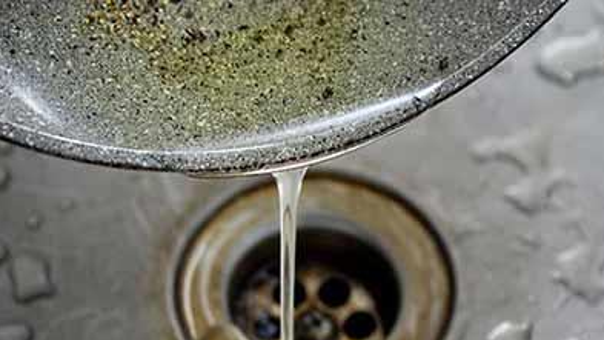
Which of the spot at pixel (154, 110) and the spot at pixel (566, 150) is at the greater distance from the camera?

the spot at pixel (566, 150)

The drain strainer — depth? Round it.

48 cm

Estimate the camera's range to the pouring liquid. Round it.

42 cm

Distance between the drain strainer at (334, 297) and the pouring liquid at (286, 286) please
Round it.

6 cm

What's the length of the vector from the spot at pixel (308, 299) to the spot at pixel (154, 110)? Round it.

15 cm

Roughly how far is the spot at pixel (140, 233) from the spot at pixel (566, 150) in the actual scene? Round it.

12 cm

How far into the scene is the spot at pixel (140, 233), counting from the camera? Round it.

47 cm

